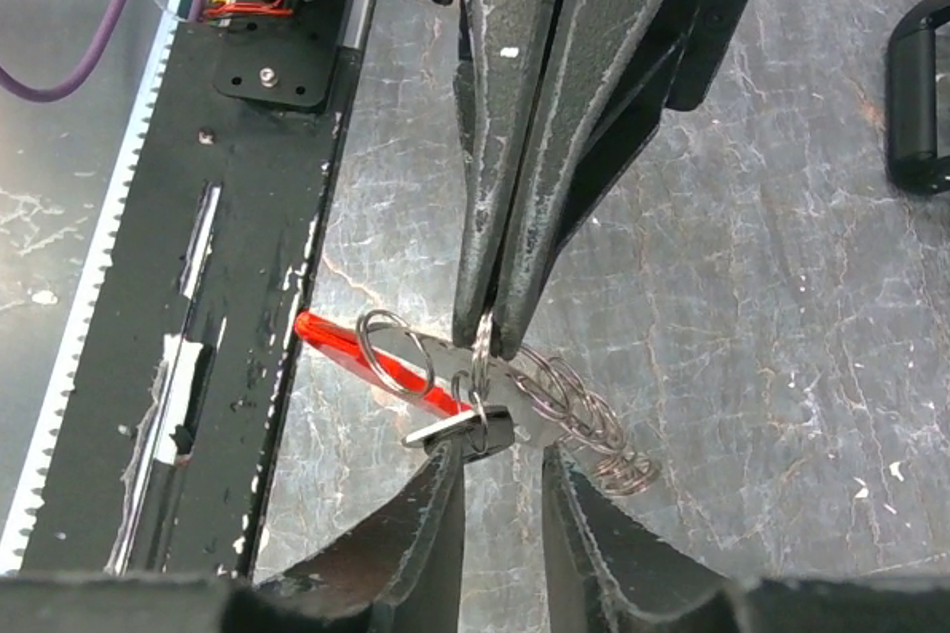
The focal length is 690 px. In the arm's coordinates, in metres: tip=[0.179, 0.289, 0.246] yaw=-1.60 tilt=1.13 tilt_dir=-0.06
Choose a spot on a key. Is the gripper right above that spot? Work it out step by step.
Key: pixel (486, 434)
Going straight down, the gripper lands at: (482, 511)
Offset right in the image ≈ -0.003 m
Offset up in the image ≈ 0.005 m
Image right, in the arm's axes = (cos(yaw), sin(yaw)) = (cos(-1.60), sin(-1.60)) = (-0.029, -1.000)
Image up, in the arm's axes = (-sin(yaw), cos(yaw)) = (1.000, -0.029)
Move = offset right × image right + offset up × image up = -0.003 × (-0.029, -1.000) + 0.005 × (1.000, -0.029) = (0.005, 0.003) m
Goal = tip + move = (0.179, 0.289) + (0.005, 0.003) = (0.184, 0.292) m
Distance to move = √(0.005² + 0.003²) = 0.006 m
Lined up (within 0.02 m)? 0.006 < 0.02, so yes
